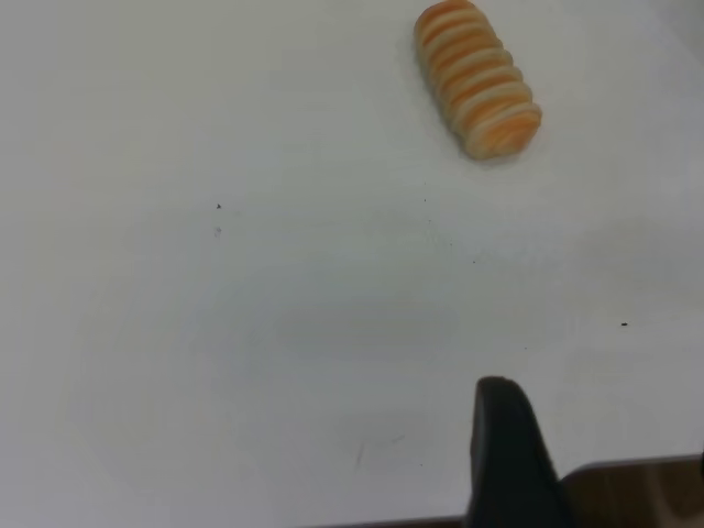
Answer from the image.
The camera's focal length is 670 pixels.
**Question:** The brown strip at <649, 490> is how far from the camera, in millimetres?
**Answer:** about 411 mm

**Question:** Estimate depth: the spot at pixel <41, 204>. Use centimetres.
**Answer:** about 50.9 cm

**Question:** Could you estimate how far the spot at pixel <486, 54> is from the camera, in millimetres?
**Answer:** about 518 mm

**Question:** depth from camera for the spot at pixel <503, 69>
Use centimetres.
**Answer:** about 51.1 cm

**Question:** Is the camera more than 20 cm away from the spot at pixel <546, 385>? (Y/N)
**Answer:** Y

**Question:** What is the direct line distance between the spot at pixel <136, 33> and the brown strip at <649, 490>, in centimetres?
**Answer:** about 52.9 cm

